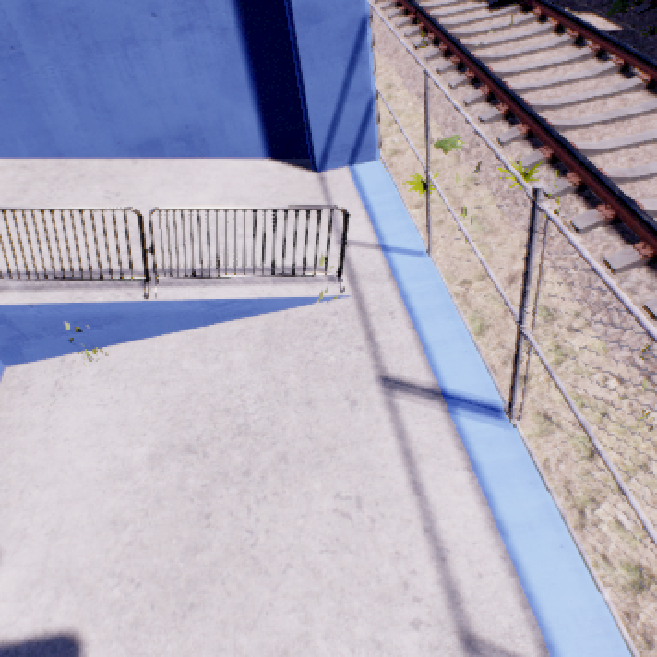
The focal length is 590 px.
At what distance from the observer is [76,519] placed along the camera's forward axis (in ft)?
15.9

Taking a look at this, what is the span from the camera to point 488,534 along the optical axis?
4361 mm

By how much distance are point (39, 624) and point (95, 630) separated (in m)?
0.46

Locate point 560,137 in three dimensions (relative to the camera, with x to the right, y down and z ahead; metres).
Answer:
(2.91, -2.43, 7.83)

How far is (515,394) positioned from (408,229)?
311 centimetres

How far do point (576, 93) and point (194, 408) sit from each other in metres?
7.72

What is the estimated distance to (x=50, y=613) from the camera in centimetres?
425

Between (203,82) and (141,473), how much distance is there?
5.63 metres

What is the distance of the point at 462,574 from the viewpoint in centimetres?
416

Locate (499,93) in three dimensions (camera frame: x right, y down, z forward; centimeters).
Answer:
(259, -362, 942)

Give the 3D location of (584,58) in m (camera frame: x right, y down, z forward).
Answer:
(4.19, -4.49, 10.27)

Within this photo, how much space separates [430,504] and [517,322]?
1.53 metres

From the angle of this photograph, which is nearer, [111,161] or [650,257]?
[650,257]

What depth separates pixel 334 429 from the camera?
523 centimetres

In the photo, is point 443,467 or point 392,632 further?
point 443,467

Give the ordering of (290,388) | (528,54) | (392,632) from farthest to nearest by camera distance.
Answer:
1. (528,54)
2. (290,388)
3. (392,632)

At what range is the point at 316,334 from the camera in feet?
20.3

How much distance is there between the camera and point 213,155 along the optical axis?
8.89m

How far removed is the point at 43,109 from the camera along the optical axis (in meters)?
8.02

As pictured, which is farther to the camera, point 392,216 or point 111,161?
point 111,161

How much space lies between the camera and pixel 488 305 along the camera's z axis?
246 inches

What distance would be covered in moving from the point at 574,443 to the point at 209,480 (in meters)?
3.01

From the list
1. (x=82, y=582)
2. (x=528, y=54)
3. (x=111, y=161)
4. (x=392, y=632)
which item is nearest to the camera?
(x=392, y=632)
